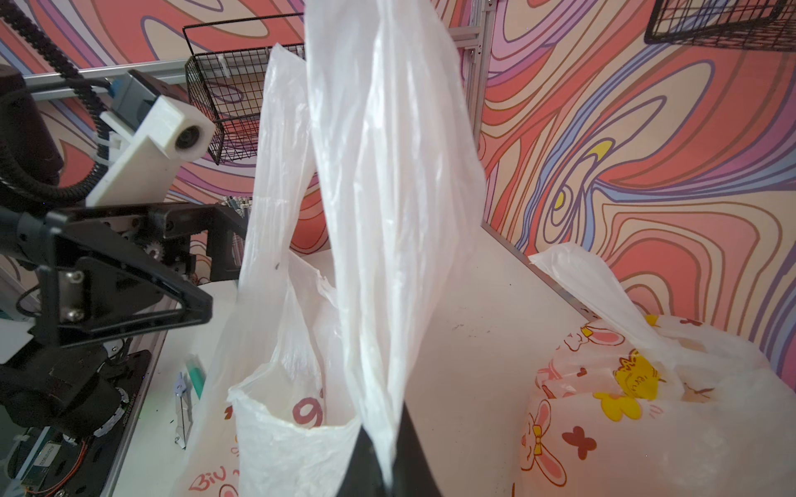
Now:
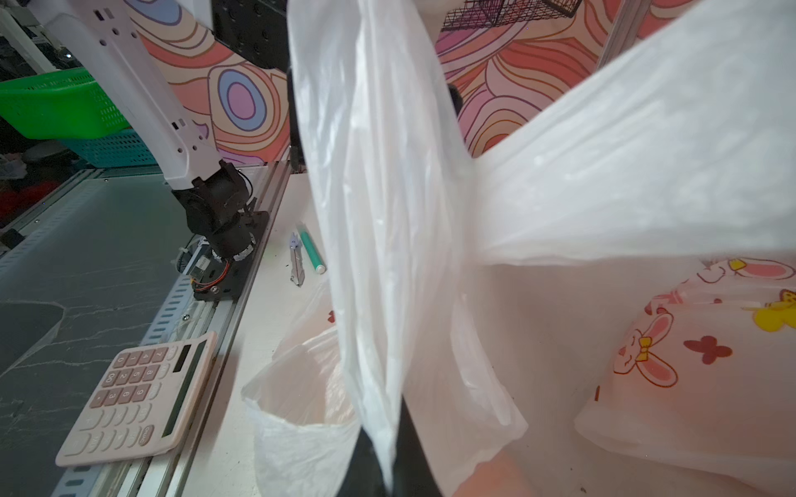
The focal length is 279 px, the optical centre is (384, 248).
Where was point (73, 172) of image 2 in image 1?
out of view
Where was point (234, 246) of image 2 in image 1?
[92, 420]
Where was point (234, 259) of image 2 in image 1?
[95, 435]
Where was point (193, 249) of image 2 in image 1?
[35, 435]
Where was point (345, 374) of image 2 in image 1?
moved
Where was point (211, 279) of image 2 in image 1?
[58, 479]
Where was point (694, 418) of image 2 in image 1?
out of view
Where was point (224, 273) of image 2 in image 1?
[79, 461]
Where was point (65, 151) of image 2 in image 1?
out of view
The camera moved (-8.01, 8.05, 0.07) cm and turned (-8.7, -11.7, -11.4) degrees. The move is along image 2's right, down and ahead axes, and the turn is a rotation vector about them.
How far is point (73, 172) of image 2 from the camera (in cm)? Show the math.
In image 1: out of view, so can't triangulate
Depth by eye ≈ 75.1 cm
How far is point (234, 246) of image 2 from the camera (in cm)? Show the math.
In image 1: (92, 420)
Lens distortion: small, but non-square pixels can throw off triangulation
Depth by eye ≈ 46.0 cm
